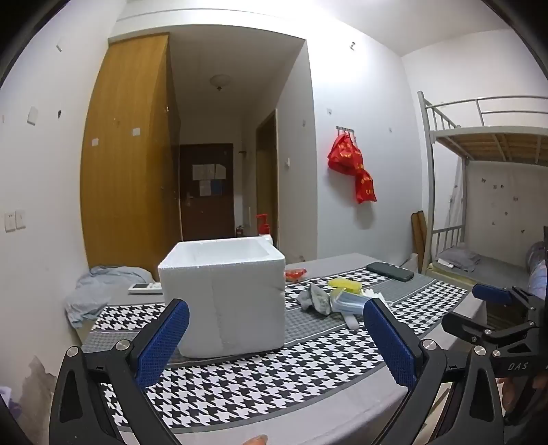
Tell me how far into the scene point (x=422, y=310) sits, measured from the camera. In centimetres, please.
~37.5 cm.
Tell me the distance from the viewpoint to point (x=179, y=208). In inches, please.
~143.4 in.
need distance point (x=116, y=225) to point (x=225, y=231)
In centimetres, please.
~283.4 cm.
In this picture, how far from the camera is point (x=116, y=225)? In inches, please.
~46.8 in.
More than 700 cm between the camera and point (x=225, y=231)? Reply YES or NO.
NO.
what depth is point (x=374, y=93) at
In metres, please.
~1.642 m.
